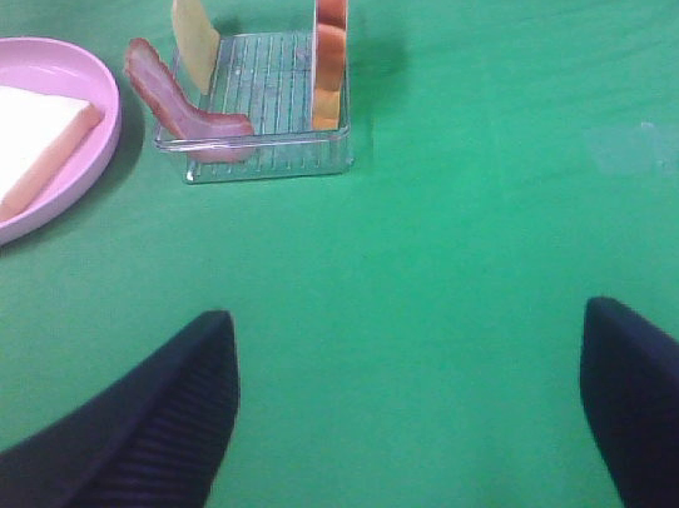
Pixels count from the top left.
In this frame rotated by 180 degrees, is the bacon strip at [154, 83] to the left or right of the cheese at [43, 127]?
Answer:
left
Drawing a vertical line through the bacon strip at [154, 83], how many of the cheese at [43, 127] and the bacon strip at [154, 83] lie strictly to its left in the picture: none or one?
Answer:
one
